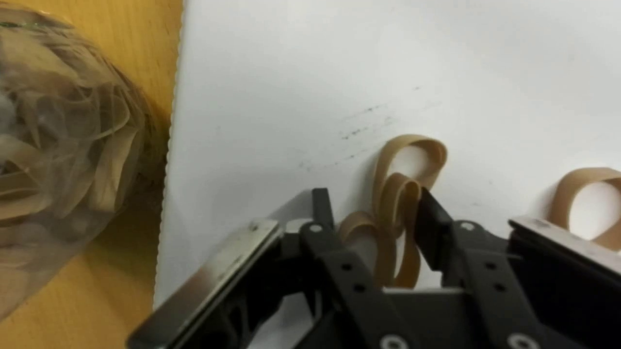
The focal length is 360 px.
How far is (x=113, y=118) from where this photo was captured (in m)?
0.196

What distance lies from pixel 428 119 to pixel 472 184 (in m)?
0.040

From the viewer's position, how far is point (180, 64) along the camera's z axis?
153 mm

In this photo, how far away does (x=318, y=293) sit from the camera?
0.370 feet

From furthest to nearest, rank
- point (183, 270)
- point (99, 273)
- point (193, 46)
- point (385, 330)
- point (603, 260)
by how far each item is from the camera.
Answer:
point (99, 273) → point (183, 270) → point (193, 46) → point (603, 260) → point (385, 330)

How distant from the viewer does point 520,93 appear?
0.529 feet

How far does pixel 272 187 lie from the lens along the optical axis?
0.172m

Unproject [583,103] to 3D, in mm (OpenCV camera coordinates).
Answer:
(125, -32, 163)

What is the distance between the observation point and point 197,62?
0.153 m

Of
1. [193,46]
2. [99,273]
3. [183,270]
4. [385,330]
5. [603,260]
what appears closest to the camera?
[385,330]

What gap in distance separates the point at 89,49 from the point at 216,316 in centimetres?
17.0

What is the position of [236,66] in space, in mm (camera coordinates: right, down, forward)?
(-32, -47, 154)

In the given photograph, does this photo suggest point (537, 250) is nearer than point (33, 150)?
Yes

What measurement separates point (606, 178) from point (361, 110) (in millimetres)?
116

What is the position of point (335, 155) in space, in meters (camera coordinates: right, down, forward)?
(0.012, -0.009, 0.168)

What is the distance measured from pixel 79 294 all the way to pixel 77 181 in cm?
26.0

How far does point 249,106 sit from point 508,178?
0.129 m

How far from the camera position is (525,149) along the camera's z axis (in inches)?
6.66

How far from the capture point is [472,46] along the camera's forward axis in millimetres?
155

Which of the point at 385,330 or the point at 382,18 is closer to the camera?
the point at 385,330

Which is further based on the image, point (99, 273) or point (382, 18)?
point (99, 273)

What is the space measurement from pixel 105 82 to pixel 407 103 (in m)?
0.156

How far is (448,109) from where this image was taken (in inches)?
6.42
